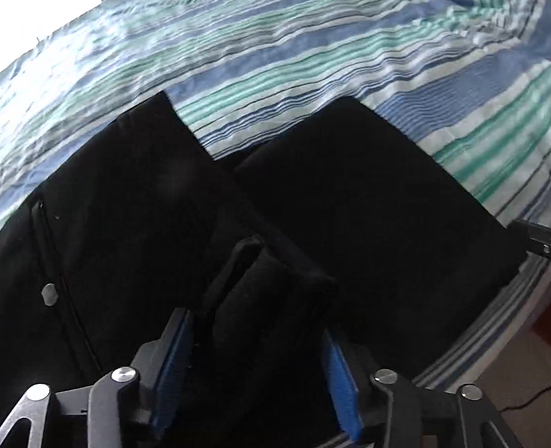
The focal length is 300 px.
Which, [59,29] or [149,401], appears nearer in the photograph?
[149,401]

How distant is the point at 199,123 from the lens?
0.880ft

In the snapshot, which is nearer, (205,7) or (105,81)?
(105,81)

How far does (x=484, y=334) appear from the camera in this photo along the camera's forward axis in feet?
0.43

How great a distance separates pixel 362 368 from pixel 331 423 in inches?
2.60

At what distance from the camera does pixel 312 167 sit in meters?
0.19

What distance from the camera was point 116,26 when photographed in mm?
648

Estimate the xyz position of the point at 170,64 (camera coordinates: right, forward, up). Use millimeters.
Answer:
(-146, 369, 230)

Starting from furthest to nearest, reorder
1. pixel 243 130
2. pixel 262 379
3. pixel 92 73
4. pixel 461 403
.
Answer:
1. pixel 92 73
2. pixel 243 130
3. pixel 262 379
4. pixel 461 403

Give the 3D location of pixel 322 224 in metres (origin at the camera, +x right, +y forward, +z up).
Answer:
(0.027, 0.174, 0.000)

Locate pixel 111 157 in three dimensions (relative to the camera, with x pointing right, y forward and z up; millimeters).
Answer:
(-92, 150, 39)

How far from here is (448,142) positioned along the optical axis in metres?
0.20

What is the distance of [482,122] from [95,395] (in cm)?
30.6

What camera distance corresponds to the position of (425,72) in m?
0.25

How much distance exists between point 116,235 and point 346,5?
1.709 feet

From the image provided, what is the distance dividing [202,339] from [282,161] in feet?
0.41

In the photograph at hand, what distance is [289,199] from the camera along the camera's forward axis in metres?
0.18

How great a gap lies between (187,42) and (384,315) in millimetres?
484

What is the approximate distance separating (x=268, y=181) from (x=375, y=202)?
0.223ft

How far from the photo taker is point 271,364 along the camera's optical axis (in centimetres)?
10.9

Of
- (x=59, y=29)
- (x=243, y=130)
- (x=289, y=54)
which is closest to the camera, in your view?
(x=243, y=130)

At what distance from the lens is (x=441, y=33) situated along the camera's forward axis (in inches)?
11.98

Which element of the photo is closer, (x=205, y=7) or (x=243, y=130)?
(x=243, y=130)
